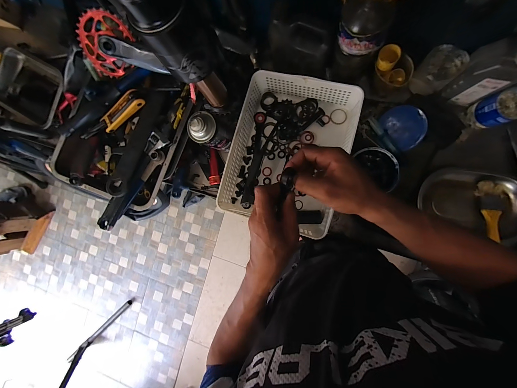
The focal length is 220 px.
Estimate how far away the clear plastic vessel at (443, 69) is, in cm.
46.1
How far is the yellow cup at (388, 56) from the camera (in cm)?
43.7
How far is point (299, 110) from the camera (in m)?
0.466
